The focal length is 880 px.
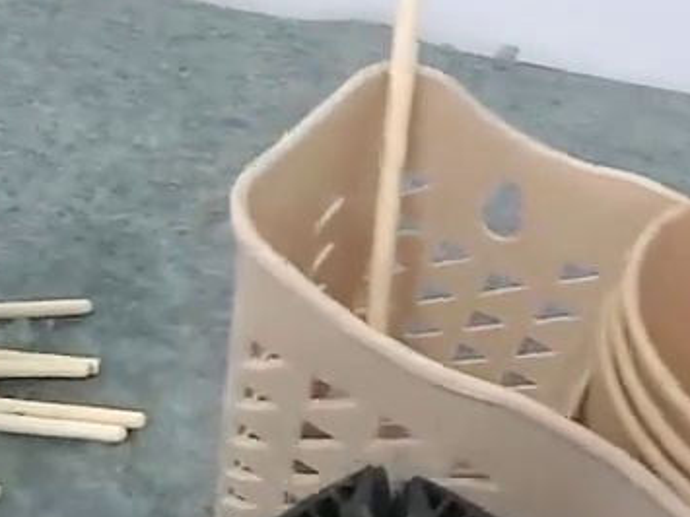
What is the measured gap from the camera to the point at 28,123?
381mm

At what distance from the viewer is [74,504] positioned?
277 mm

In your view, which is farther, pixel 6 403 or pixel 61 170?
pixel 61 170

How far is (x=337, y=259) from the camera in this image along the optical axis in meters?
0.23

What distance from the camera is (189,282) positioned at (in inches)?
13.43

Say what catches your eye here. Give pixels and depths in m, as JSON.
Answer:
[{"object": "beige slotted basket", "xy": [403, 418], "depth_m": 0.168}]

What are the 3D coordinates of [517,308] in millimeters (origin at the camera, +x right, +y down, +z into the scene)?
(50, 14, 251)

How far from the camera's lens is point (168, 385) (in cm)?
31.0

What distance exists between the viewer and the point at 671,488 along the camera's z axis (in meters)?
0.15

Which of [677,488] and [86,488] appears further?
[86,488]

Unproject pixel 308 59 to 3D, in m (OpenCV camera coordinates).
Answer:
(-0.018, -0.098, 0.446)

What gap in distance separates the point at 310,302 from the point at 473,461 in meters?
0.04

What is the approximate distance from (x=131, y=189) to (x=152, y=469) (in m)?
0.12

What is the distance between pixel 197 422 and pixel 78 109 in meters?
0.16

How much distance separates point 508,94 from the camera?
476 millimetres

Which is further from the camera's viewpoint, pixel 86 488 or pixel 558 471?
pixel 86 488

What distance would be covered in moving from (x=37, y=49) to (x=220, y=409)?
0.653 ft

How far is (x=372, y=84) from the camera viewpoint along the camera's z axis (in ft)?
0.68
